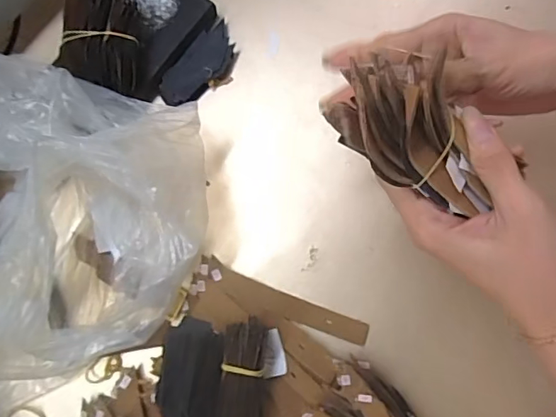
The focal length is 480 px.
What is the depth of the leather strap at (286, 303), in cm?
36.3
